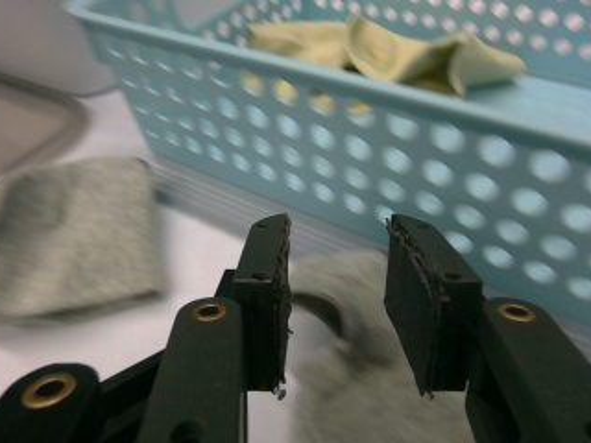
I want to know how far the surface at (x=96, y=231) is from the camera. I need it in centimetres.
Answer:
approx. 17.7 centimeters
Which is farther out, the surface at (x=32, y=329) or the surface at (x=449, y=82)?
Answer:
the surface at (x=449, y=82)
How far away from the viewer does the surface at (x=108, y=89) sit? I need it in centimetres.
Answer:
approx. 28.7 centimeters
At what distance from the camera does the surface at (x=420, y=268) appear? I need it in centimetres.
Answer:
approx. 8.3 centimeters
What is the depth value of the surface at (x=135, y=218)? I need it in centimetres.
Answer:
approx. 18.0 centimeters
